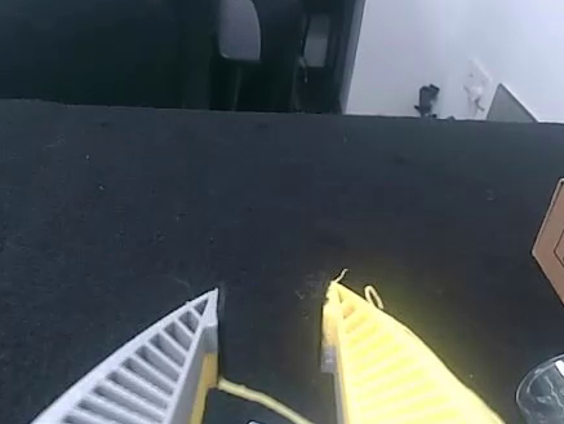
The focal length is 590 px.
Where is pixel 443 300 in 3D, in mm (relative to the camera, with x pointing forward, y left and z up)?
(369, -101, -55)

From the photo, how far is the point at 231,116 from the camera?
0.546m

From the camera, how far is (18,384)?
0.301 m

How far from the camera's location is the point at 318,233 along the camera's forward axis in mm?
415

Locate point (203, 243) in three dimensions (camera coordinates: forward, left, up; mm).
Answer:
(399, 53, -21)

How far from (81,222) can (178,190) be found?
0.074 m

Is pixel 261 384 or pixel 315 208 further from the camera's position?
pixel 315 208

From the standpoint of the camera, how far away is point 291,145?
51.1 cm

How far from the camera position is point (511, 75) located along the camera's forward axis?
132.8 centimetres

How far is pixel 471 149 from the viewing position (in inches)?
20.74

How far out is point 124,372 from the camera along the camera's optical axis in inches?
3.95

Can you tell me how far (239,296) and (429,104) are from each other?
147.6 centimetres

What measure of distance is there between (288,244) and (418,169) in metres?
0.154

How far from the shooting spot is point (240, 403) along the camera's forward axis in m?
0.299

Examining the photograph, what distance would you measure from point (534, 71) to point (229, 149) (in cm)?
96.3

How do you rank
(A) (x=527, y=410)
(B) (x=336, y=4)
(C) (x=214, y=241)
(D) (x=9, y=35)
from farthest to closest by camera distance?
(B) (x=336, y=4), (D) (x=9, y=35), (C) (x=214, y=241), (A) (x=527, y=410)

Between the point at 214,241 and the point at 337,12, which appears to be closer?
the point at 214,241

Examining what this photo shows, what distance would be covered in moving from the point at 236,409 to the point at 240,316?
0.063 m

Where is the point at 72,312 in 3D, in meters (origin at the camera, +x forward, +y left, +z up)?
(0.342, 0.120, -0.057)

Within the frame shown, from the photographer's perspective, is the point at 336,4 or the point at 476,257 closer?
the point at 476,257

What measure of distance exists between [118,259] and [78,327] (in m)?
0.059

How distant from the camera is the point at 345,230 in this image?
41.9cm

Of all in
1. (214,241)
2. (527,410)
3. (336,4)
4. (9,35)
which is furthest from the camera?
(336,4)
